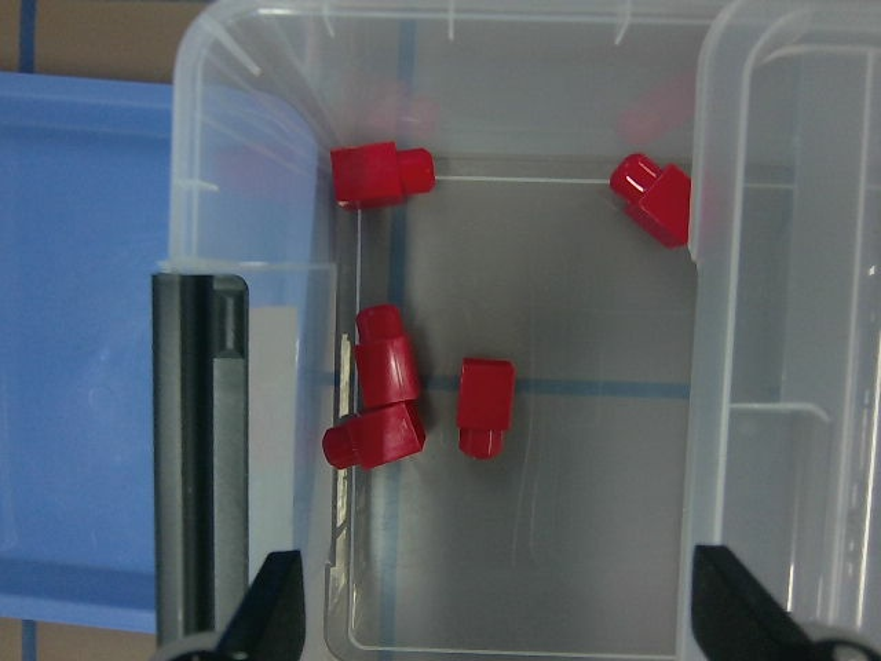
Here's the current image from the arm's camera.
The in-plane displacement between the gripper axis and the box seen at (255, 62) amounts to 0.087 metres left and 0.152 metres up.
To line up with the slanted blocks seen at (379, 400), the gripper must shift left.
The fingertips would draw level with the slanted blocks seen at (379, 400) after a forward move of 0.205 metres.
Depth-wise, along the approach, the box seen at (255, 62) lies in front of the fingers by 0.106 metres.
